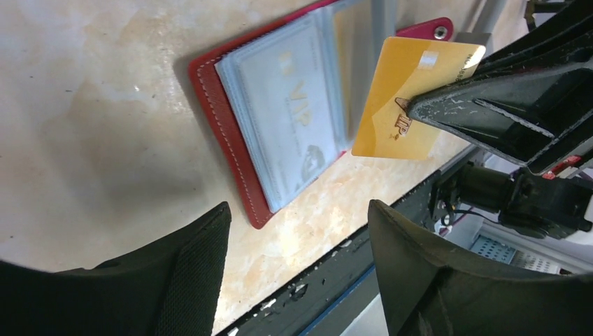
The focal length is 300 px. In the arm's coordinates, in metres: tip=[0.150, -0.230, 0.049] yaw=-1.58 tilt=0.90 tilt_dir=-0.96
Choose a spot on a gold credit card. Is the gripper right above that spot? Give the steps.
Gold credit card: pixel (407, 95)
Where the gripper would land: (262, 188)
Offset right in the picture ~ 0.081 m
Offset up in the picture ~ 0.047 m
Picture right, in the arm's axes = (cos(yaw), sin(yaw)) = (cos(-1.58), sin(-1.58)) = (-0.009, -1.000)
Picture up, in the arm's axes = (-sin(yaw), cos(yaw)) = (1.000, -0.009)
Move = offset right * picture right + offset up * picture up = 0.081 * (-0.009, -1.000) + 0.047 * (1.000, -0.009) = (0.046, -0.081) m
Goal = tip + move = (0.150, -0.230) + (0.046, -0.081) = (0.196, -0.311) m
Length of the move = sqrt(0.046**2 + (-0.081)**2) = 0.093 m
Lined up (within 0.02 m)? 0.093 >= 0.02, so no
